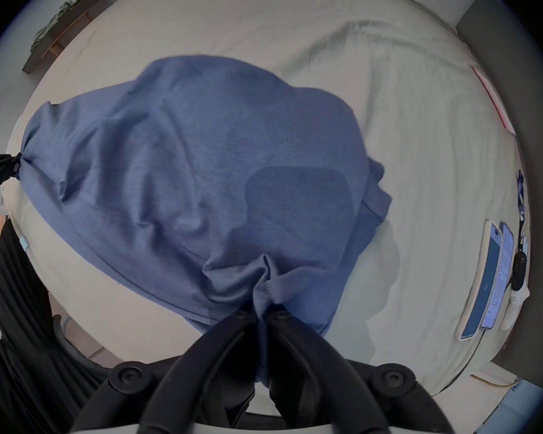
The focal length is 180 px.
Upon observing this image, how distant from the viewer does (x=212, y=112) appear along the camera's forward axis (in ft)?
0.376

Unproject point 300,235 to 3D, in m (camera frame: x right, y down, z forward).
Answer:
(0.017, 0.011, 0.108)

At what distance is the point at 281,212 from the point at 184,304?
0.298 feet

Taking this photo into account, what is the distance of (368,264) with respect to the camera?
0.380 feet

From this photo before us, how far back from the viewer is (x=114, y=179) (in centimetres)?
12.0

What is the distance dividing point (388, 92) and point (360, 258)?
165mm

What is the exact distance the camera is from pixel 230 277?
0.104m

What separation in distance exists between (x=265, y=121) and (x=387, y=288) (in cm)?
14.9

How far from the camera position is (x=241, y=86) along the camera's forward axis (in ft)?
0.383

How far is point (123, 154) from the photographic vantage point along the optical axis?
12.3cm

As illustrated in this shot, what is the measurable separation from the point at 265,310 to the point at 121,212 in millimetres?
134

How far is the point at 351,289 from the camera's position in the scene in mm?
114

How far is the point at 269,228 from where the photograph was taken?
0.109m

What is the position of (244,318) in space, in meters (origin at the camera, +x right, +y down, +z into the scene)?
(-0.013, 0.052, 0.083)

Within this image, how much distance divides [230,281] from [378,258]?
0.103 m

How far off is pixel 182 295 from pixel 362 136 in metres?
0.177

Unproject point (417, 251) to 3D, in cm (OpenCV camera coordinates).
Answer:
(11.9, 2.6, 11.6)

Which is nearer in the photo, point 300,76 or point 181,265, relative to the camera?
point 181,265

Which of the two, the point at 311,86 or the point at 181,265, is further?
the point at 311,86

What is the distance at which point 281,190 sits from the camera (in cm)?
11.2
